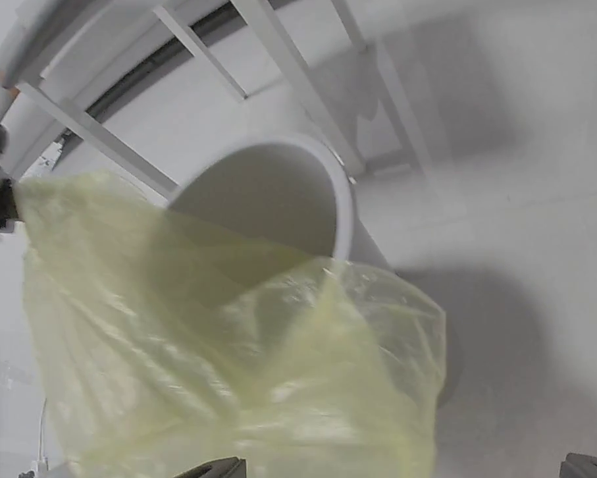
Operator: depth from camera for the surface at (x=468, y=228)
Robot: 40.0 cm
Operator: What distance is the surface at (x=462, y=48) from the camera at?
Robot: 57.3 cm
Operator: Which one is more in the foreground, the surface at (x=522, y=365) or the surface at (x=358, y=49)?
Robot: the surface at (x=522, y=365)
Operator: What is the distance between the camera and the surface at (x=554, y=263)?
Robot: 31.8 cm
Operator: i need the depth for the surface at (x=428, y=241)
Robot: 42.5 cm
